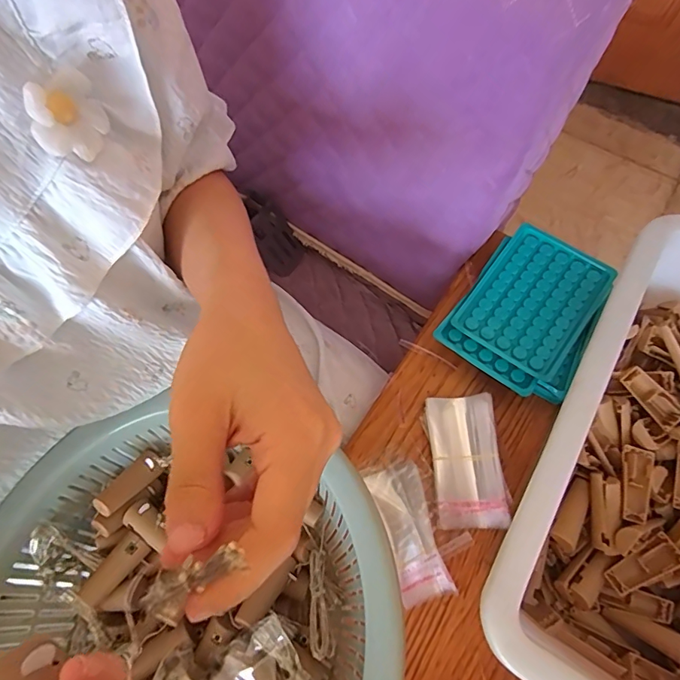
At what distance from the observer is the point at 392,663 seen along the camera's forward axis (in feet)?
0.723

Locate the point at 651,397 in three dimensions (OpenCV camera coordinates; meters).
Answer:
(0.224, 0.041, 0.327)

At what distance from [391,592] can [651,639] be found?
0.704 feet

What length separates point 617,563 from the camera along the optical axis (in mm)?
308

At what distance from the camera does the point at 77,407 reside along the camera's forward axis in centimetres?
27.5

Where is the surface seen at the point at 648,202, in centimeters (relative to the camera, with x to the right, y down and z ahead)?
(71.0, -31.6, 104.6)

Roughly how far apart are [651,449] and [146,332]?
348 mm

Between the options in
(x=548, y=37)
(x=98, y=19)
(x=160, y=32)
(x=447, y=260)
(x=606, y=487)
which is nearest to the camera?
(x=98, y=19)

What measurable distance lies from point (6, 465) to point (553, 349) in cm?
41.7

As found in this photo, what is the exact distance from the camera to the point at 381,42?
1.078ft

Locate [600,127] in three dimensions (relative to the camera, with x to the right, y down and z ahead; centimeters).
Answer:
(65.3, -53.3, 113.8)

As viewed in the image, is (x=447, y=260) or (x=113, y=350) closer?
(x=113, y=350)

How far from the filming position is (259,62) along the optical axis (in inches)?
15.91

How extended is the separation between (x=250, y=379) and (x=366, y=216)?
34.3cm

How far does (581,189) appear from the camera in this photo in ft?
3.623

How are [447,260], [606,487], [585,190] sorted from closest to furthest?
[606,487]
[447,260]
[585,190]

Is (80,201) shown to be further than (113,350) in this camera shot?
No

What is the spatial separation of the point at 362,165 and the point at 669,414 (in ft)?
1.058

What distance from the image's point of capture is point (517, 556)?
251 millimetres

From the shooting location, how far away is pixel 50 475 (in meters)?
0.324

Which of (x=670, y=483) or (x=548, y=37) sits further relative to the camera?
(x=670, y=483)

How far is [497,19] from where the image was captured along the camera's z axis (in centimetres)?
28.3

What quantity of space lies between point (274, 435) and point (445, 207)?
0.310 meters
